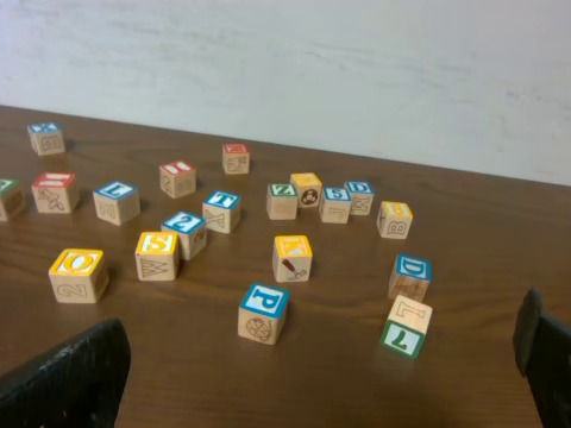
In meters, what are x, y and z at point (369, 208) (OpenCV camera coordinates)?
(0.101, -0.006, 0.456)

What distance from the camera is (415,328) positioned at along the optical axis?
0.915 ft

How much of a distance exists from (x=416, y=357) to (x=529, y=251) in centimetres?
24.2

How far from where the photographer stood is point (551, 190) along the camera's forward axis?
582mm

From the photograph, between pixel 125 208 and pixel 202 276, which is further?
pixel 125 208

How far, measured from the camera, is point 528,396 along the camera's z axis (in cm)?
27.0

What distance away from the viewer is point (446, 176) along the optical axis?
58.5cm

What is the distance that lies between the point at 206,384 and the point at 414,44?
490mm

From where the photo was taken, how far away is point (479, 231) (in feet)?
1.50

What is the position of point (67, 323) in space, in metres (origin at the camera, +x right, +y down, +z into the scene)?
(-0.158, 0.080, 0.294)

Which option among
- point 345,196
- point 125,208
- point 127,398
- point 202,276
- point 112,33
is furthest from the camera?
point 112,33

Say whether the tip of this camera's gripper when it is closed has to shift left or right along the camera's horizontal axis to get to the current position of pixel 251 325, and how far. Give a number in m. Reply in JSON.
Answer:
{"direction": "left", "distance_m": 0.033}

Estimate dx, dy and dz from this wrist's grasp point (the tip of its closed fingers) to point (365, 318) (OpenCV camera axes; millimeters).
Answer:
(60, 54, 228)

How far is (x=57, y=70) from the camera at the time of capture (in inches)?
23.19

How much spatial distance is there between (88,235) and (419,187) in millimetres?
416

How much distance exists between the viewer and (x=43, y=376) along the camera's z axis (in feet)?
0.23

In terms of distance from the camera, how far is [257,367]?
0.904 ft

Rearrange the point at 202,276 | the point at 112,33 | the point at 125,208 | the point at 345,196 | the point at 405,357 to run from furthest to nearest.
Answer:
the point at 112,33 > the point at 345,196 > the point at 125,208 > the point at 202,276 > the point at 405,357

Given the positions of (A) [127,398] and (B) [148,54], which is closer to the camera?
(A) [127,398]

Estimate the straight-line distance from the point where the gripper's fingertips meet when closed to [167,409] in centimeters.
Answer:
19.3

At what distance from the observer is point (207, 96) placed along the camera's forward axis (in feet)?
1.93

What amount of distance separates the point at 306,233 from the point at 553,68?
438 mm

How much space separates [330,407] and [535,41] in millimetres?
543

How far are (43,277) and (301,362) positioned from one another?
0.726ft

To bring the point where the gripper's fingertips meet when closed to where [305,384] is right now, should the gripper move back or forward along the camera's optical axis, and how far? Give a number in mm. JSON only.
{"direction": "forward", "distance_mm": 172}

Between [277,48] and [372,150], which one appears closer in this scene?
[277,48]

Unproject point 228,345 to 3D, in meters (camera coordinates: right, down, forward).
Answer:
(-0.041, 0.097, 0.289)
